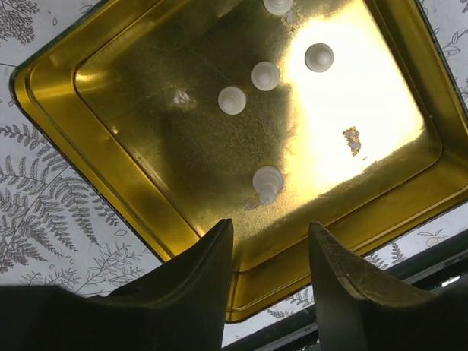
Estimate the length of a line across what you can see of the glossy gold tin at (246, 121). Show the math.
True size ≈ 17.0 cm
Opposite edges: (105, 197), (426, 25)
Size in the image = √((426 - 105)² + (197 - 25)²) = 364 px
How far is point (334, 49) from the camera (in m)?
0.18
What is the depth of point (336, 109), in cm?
19.8
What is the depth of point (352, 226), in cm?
20.6
